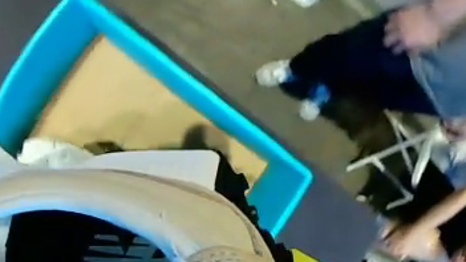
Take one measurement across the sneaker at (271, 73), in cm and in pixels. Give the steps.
True size ≈ 14.8 cm
Endpoints: (257, 78), (289, 69)
Size in pixels = √((289 − 257)² + (78 − 69)²) = 33 px
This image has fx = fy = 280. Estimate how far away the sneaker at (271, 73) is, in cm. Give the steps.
Distance = focal length × true size ÷ size in pixels = 280 × 14.8 ÷ 33 = 125.6 cm
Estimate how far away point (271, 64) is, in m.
1.257
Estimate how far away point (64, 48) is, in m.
0.280
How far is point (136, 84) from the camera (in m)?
0.379
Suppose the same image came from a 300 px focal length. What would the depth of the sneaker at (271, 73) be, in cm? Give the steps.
Distance = focal length × true size ÷ size in pixels = 300 × 14.8 ÷ 33 = 134.5 cm
